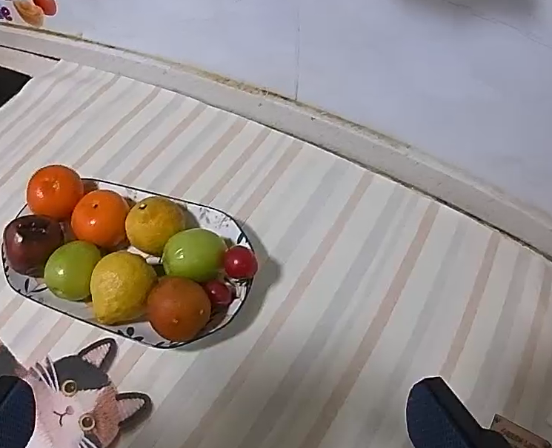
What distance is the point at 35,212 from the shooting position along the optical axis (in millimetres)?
437

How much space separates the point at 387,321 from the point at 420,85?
9.27 inches

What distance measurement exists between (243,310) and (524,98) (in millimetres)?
341

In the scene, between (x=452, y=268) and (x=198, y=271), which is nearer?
(x=198, y=271)

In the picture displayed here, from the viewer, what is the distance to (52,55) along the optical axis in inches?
27.20

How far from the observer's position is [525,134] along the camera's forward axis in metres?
0.405

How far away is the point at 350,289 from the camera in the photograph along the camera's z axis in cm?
44.7

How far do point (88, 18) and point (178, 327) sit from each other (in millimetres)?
501

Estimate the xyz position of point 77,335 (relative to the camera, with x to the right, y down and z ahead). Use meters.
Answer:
(-0.192, 0.108, 0.408)

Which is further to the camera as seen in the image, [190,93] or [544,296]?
[190,93]

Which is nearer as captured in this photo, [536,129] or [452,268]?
[536,129]

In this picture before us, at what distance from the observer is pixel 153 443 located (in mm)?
352

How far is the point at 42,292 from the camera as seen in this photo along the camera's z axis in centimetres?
41.5

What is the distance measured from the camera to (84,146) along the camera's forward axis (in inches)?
22.00

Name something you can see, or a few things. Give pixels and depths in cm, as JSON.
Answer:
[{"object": "counter", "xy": [297, 415], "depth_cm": 37.3}]

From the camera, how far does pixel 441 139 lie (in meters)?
0.470

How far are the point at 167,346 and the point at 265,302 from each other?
10.7 cm

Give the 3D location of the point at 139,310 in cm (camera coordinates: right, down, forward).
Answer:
(-11.8, 7.6, 38.3)
